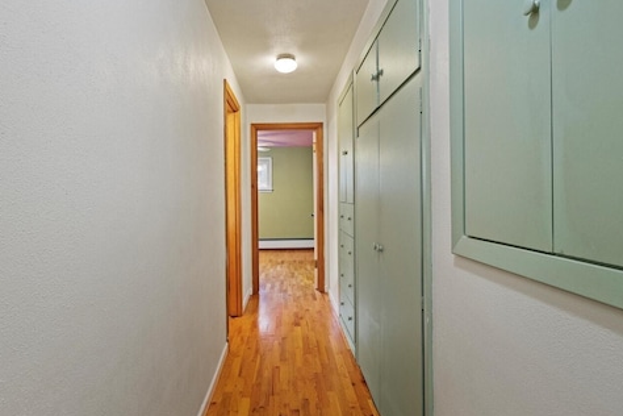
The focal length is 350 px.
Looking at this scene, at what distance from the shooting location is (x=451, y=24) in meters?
1.06

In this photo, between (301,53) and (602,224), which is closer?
(602,224)

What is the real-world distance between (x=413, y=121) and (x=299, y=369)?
72.6 inches

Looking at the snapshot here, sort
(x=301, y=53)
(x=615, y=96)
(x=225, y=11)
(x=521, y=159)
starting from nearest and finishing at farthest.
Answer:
(x=615, y=96)
(x=521, y=159)
(x=225, y=11)
(x=301, y=53)

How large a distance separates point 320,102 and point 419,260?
125 inches

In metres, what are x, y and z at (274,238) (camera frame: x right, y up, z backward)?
(-0.89, -0.71, -7.99)

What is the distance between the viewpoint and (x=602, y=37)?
1.91 feet

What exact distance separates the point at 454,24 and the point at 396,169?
0.65m

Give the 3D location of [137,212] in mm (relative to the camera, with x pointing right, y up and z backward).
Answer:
(-551, -14, -1065)

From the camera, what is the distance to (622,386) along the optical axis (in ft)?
1.87

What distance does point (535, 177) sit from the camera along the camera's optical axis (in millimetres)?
744

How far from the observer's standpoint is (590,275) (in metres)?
0.61

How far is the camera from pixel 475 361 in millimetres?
998

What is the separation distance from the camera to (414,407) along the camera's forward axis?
1.41 metres

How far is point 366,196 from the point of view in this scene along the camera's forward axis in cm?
219

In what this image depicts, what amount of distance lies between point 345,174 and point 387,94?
125cm

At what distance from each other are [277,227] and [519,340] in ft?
23.9

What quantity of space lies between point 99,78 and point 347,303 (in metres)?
2.49

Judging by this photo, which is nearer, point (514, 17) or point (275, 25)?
point (514, 17)

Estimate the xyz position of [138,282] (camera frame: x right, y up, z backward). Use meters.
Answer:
(-0.54, -0.23, -1.06)

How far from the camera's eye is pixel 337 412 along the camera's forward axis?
75.6 inches

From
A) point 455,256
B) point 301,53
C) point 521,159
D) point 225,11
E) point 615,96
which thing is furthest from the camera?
point 301,53

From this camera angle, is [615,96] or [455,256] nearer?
[615,96]
